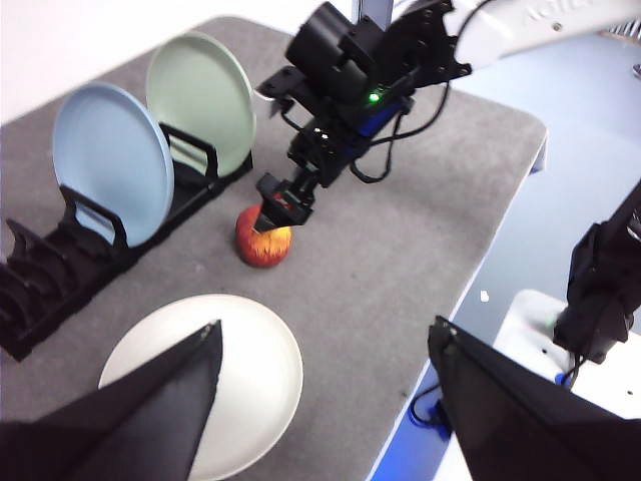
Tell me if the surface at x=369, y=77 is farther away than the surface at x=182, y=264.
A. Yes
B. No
B
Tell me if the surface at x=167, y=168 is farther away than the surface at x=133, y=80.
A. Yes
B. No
B
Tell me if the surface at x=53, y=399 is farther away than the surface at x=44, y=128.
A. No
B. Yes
A
